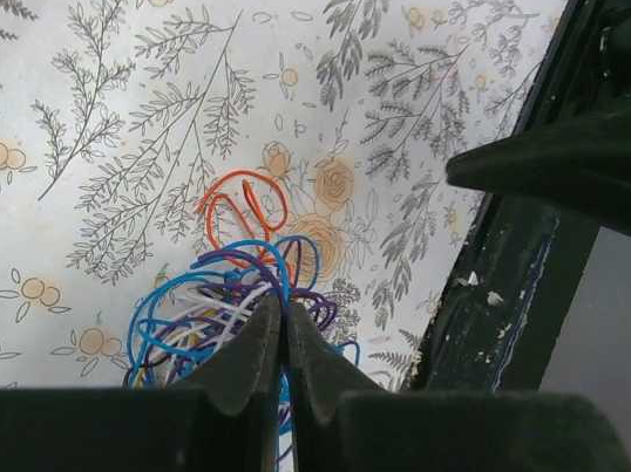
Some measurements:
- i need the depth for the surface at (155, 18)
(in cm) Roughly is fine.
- 22 centimetres
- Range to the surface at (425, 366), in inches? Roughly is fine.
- 13 inches
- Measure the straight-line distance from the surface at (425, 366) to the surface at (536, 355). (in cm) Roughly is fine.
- 12 centimetres
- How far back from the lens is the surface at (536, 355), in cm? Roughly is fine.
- 38 centimetres
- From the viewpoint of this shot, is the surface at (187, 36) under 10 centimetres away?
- No
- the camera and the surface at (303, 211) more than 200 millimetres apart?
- Yes
